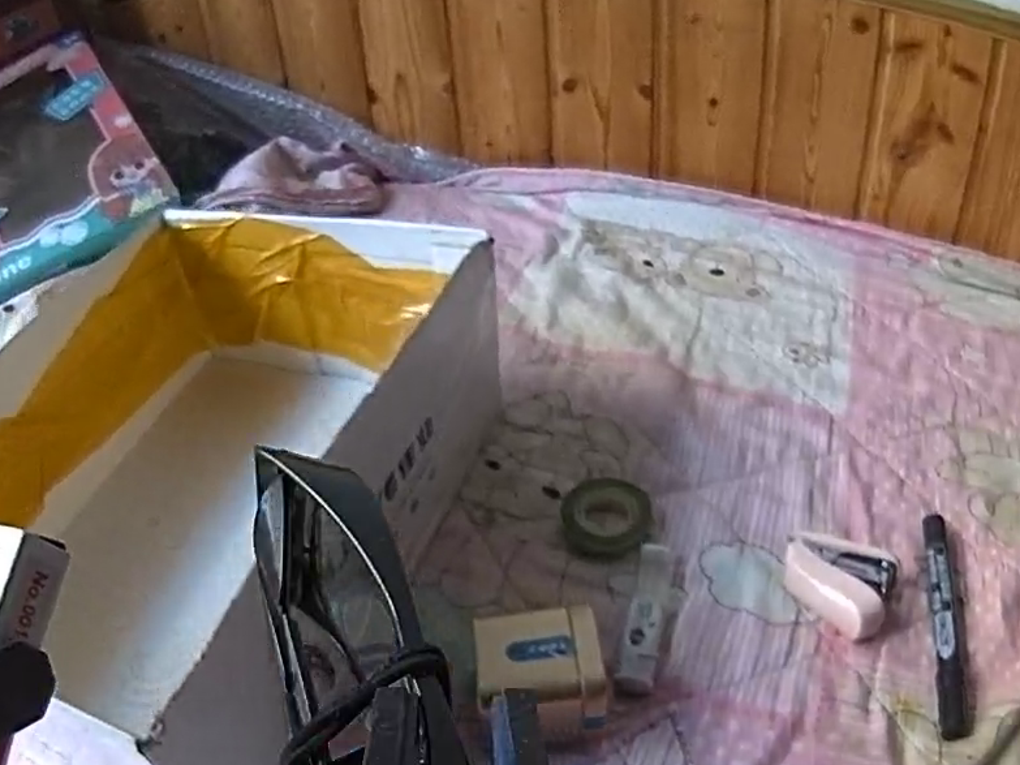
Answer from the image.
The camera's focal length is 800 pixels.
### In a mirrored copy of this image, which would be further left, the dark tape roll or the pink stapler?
The pink stapler.

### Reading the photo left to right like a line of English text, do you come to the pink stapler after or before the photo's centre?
After.

